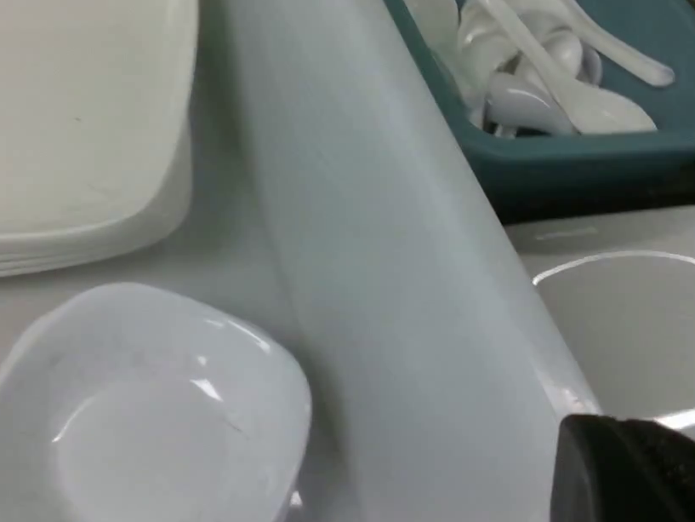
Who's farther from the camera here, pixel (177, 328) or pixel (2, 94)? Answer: pixel (2, 94)
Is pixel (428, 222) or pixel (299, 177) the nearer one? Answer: pixel (428, 222)
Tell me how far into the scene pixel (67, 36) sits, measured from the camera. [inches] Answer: 16.4
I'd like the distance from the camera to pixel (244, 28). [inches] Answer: 17.5
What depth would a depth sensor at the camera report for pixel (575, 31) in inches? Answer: 22.1
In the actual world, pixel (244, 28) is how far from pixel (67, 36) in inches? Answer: 3.8
